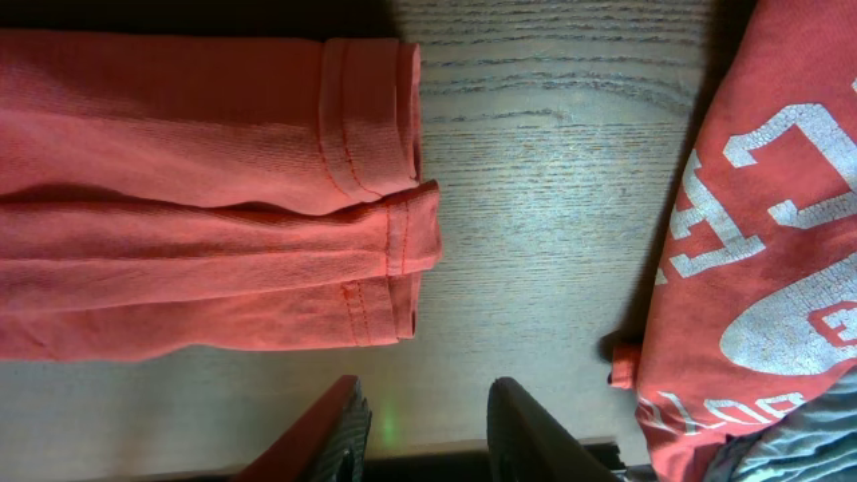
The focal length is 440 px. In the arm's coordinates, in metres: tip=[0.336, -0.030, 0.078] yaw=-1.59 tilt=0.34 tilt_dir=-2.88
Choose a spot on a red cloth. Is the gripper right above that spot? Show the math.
Red cloth: at (218, 208)
Spot straight below the gripper: (407, 222)
Gap right in the image ≈ -0.058 m
Gap up in the image ≈ 0.007 m
Image right, in the arm's axes = (cos(yaw), sin(yaw)) = (cos(-1.59), sin(-1.59)) = (-0.019, -1.000)
Image up, in the arm's axes = (-sin(yaw), cos(yaw)) = (1.000, -0.019)
Move = gap right × image right + gap up × image up = -0.058 × (-0.019, -1.000) + 0.007 × (1.000, -0.019) = (0.008, 0.058) m
Goal = tip + move = (0.336, -0.030) + (0.008, 0.058) = (0.344, 0.028) m
Distance to move = √(0.008² + 0.058²) = 0.059 m
Lined up (within 0.02 m)? 0.059 ≥ 0.02, so no
